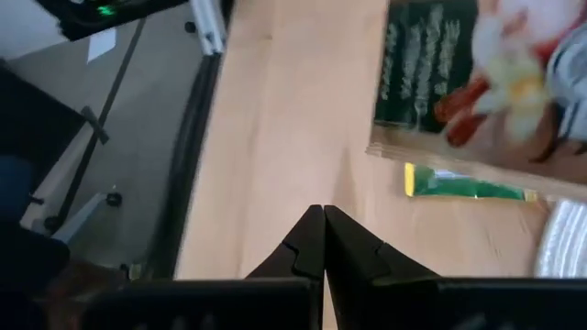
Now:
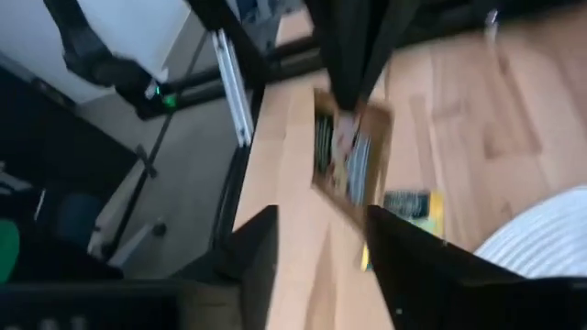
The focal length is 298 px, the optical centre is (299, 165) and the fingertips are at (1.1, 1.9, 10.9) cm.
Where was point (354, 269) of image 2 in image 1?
[391, 195]
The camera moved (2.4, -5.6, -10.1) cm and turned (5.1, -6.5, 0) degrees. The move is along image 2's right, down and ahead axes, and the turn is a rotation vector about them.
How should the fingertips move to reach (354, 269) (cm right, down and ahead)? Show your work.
In image 1: (391, 195)
Lens distortion: small
Without the rotation = (391, 195) rotated by (-5.1, 6.5, 0) degrees = (431, 224)
Shift in x = 431 − 354 = 77 px
Pixels from centre = 431 − 299 = 132 px
Depth = (focal length × move right − pixels from centre × move ahead) ÷ shift = (298 × 2.4 − 132 × (-10.1)) ÷ 77 = (715.2 − (-1333.2)) ÷ 77 = 2048.4 ÷ 77 = 26.6 cm
Right of the camera ≈ 4.9 cm
Down from the camera ≈ 9.4 cm
Offset = (right, down, depth) − fingertips = (4.9, 9.4, 26.6) − (1.1, 1.9, 10.9) = (3.8, 7.5, 15.7) cm
Is that point where the fingertips would close? no
